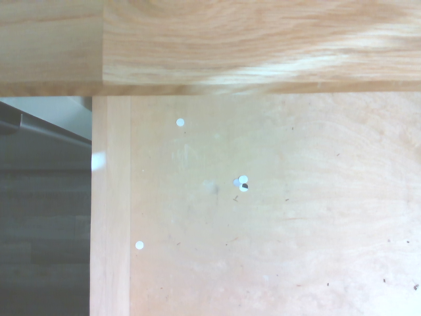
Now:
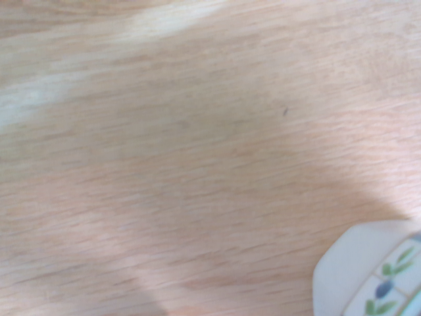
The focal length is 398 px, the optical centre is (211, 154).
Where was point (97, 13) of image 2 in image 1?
out of view
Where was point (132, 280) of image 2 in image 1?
out of view
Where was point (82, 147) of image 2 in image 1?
out of view
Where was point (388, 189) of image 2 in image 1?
out of view
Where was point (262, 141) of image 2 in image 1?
out of view
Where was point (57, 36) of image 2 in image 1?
out of view
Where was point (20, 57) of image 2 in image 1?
out of view
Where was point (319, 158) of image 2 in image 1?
out of view
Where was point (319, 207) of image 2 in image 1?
out of view
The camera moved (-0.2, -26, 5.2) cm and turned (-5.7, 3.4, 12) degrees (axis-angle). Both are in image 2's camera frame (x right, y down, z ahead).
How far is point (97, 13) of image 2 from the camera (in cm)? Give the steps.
Match in image 1: out of view, so can't triangulate
Depth ≈ 14.5 cm
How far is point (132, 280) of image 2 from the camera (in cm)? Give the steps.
Match in image 1: out of view, so can't triangulate
Depth ≈ 14.8 cm
